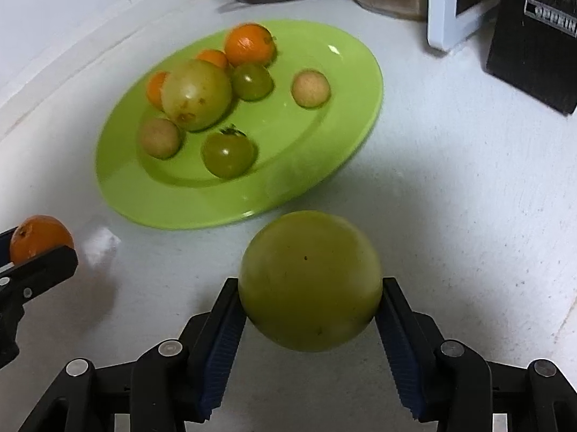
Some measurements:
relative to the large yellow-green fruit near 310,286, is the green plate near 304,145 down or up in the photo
Up.
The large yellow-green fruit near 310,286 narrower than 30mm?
No.
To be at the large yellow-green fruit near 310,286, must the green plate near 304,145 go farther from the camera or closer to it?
Closer.
